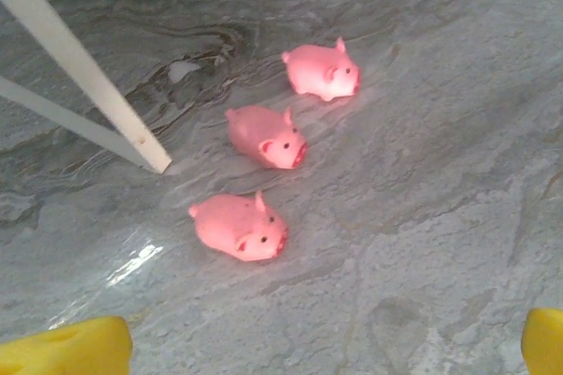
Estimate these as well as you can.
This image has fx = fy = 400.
Q1. To get to the pig near (266, 135), does the pink-top toy near (323, 71) need to travel up or down in the frame?
A1. Down.

Q2. Hey, quick question: would the pink-top toy near (323, 71) be too wide for the gripper if the fingers open to 0.1 metres?
A2. No.

Q3. Please say whether the pig near (266, 135) is narrow enough for gripper fingers that open to 0.022 metres.
A3. No.

